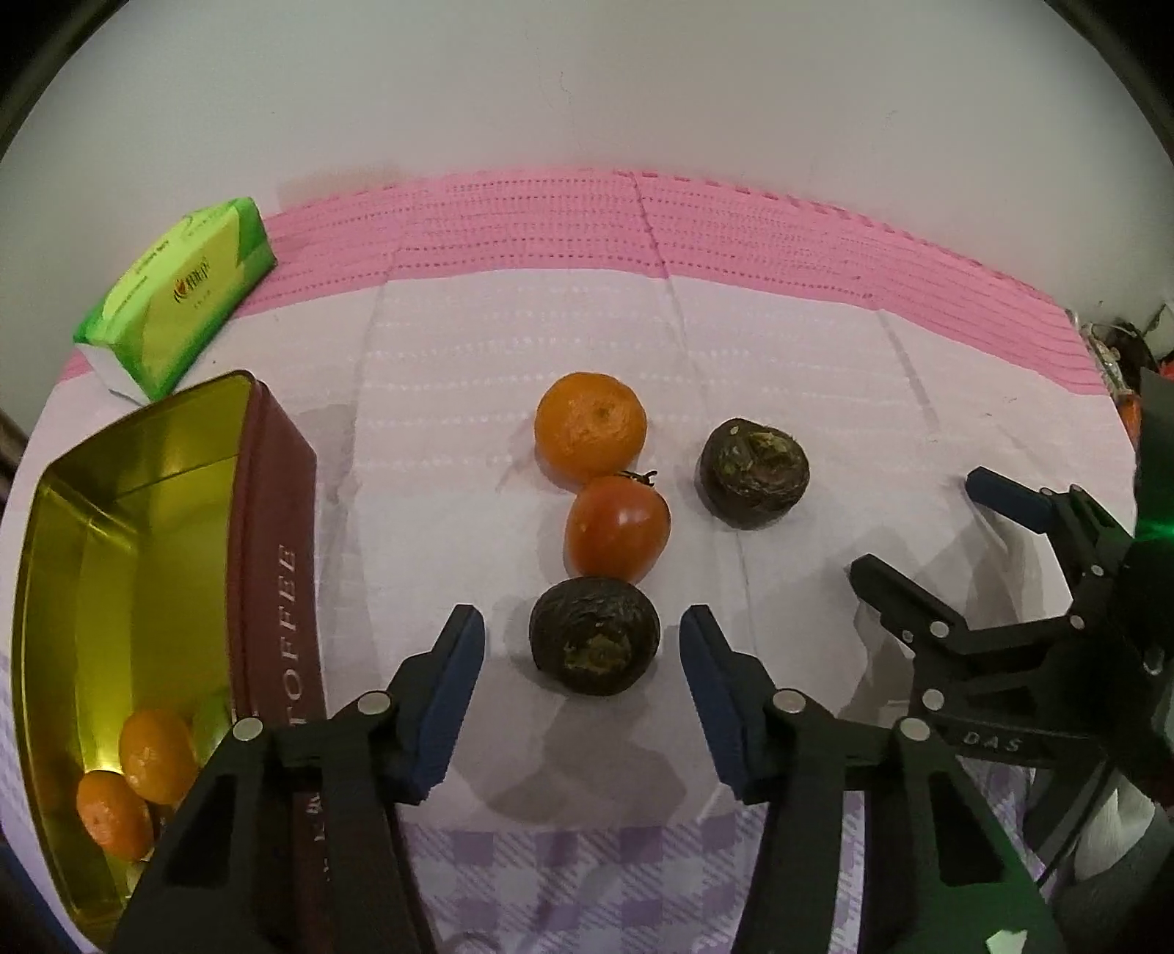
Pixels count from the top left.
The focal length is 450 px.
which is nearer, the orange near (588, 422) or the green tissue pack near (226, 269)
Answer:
the orange
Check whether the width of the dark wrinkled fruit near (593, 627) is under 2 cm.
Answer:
no
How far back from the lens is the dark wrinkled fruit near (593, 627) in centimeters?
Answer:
11.7 cm
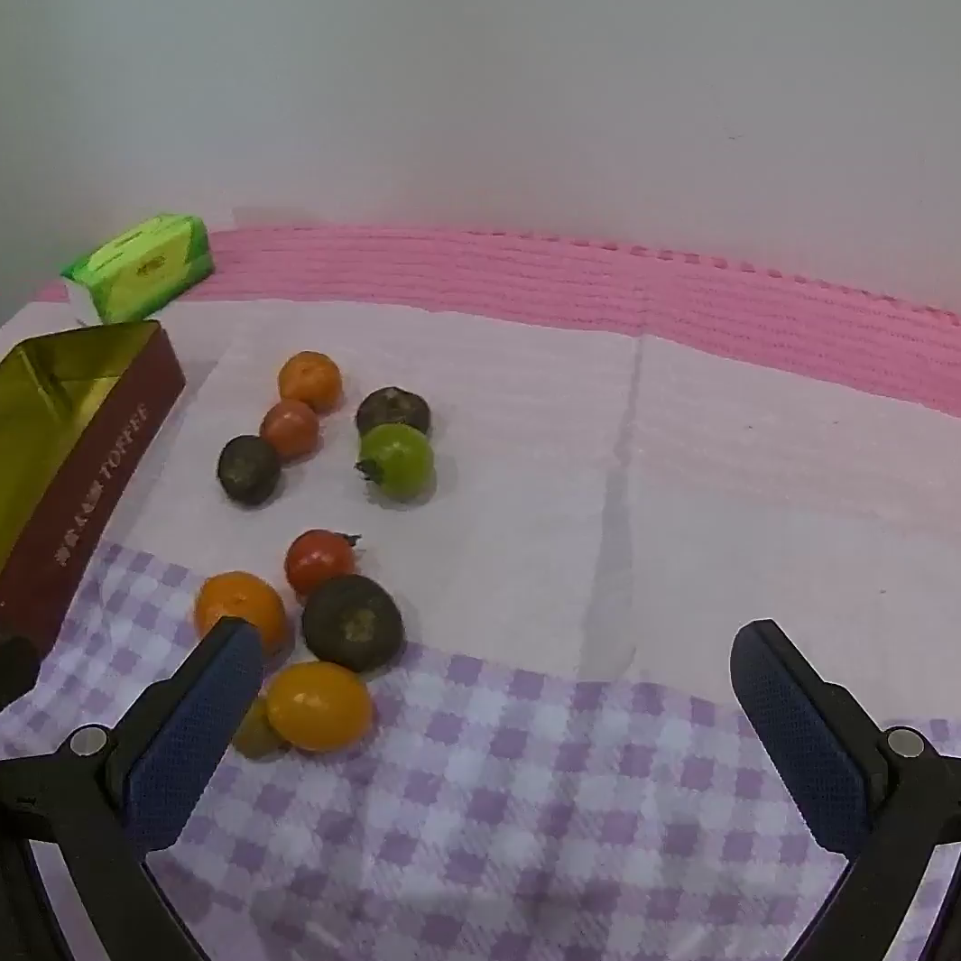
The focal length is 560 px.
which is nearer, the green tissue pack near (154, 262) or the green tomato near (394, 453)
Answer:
the green tomato
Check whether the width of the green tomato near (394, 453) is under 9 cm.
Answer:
yes
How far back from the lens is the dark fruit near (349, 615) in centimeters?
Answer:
21.1 cm
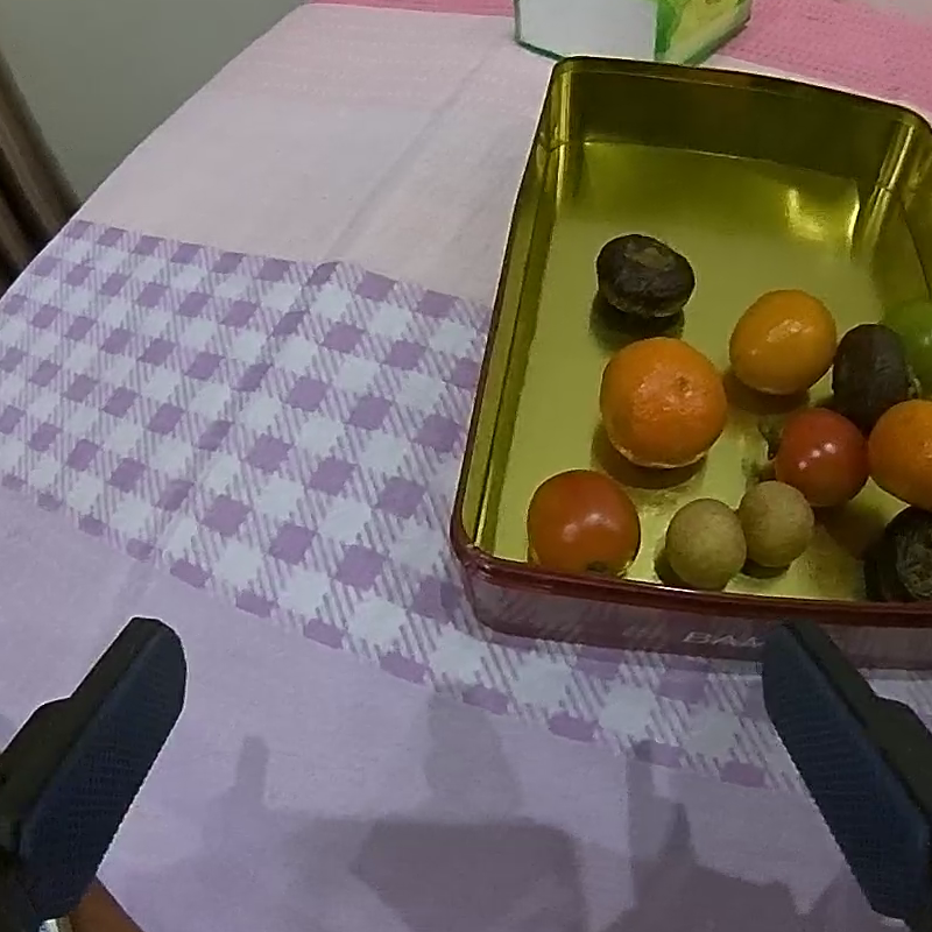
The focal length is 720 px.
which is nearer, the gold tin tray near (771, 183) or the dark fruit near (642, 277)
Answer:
the dark fruit
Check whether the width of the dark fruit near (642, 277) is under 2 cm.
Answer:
no
